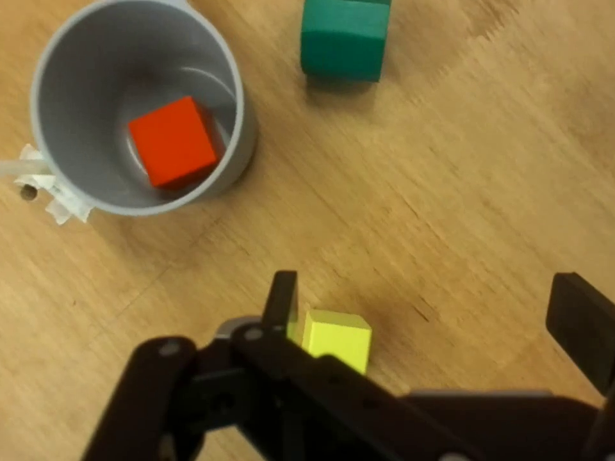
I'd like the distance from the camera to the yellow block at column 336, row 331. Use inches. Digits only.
8.4
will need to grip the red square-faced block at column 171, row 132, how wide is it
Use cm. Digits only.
3.5
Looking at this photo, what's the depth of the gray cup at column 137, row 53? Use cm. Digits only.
22.0
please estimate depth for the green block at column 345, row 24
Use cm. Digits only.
20.2
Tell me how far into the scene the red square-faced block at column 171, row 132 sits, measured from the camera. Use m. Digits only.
0.212
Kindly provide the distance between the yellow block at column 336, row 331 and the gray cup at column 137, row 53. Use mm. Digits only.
159
